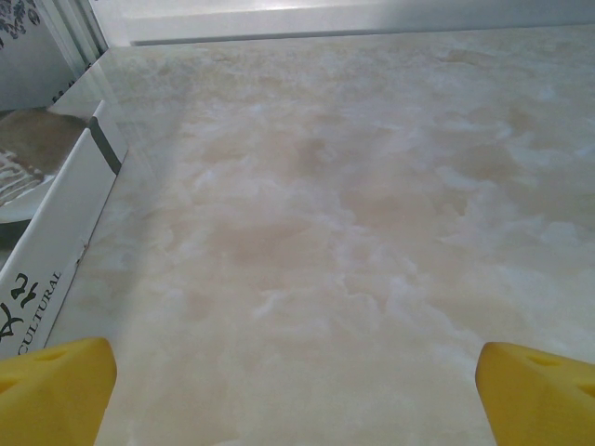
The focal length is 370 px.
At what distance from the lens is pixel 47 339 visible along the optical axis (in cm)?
17.4

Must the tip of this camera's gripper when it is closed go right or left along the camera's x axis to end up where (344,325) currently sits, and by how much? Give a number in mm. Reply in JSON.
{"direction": "right", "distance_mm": 23}

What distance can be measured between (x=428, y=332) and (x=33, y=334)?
17.9cm

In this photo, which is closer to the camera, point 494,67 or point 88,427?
point 88,427

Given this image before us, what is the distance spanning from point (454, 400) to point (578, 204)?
0.445 feet

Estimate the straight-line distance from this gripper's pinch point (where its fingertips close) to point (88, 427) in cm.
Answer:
5.1

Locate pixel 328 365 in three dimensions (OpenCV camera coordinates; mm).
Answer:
(16, 59, 154)

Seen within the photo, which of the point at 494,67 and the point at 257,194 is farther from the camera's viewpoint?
the point at 494,67

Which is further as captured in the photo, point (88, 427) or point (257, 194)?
point (257, 194)

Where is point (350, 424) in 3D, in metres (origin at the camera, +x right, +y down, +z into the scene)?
(0.023, 0.076, 0.139)

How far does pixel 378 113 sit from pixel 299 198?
0.339 ft

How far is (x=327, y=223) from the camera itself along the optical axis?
0.677ft

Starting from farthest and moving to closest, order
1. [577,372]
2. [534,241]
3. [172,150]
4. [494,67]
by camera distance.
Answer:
[494,67], [172,150], [534,241], [577,372]

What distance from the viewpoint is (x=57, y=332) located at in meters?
0.18

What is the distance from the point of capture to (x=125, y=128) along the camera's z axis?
29.3 centimetres

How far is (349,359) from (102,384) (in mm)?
98

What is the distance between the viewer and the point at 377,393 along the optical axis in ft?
0.48

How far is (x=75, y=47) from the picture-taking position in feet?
1.39

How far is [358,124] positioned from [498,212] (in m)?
0.12

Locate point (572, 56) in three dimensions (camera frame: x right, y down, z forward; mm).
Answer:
(234, -142, 302)

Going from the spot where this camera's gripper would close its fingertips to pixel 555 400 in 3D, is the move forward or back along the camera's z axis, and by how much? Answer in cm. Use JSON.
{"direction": "back", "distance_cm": 2.6}

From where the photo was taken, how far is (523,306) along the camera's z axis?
0.535 feet

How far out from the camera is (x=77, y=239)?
0.20 m

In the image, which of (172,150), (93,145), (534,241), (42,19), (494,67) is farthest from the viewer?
(42,19)

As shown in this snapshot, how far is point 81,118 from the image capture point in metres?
0.23

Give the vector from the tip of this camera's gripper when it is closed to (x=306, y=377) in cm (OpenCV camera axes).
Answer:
(0.5, 2.9, 5.8)

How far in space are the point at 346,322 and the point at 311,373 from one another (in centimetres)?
2.7
